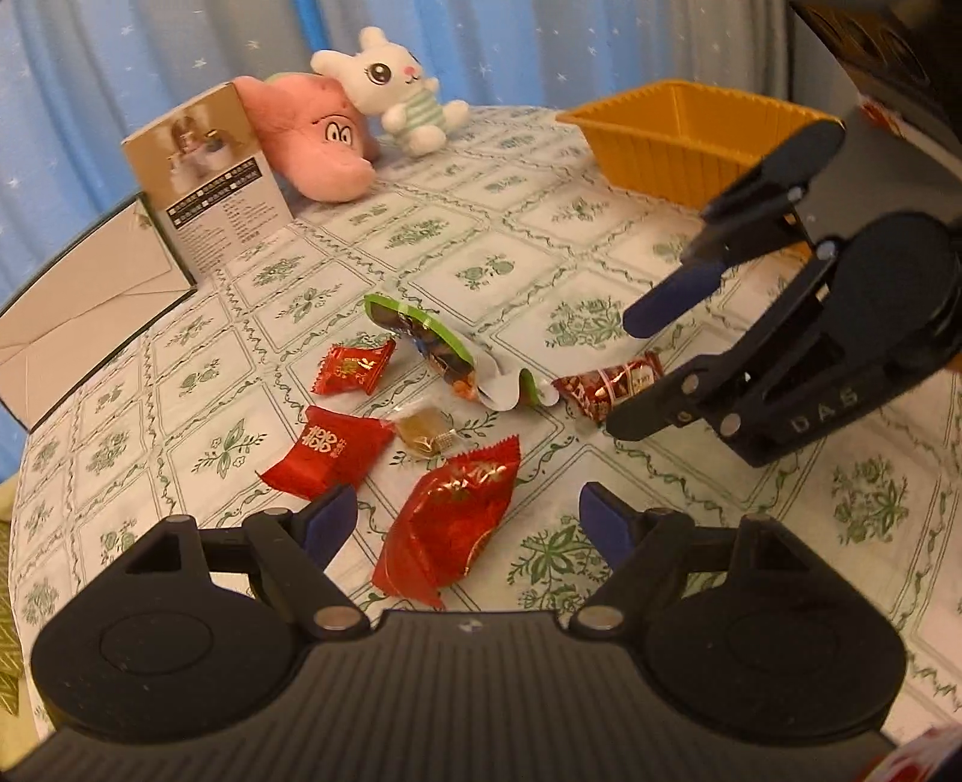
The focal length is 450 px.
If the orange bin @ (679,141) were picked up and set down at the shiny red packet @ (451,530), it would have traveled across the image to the left.
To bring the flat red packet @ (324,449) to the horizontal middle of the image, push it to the right.
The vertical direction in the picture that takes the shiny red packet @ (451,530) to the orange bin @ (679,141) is up.
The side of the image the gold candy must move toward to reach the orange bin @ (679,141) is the right.
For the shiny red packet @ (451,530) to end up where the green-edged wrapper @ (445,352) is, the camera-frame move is 0.005 m left, 0.063 m up and 0.065 m forward.
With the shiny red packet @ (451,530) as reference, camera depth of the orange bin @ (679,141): farther.
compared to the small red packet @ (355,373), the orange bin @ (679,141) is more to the right in this shot.
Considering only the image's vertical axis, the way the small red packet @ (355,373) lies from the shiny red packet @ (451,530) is up.
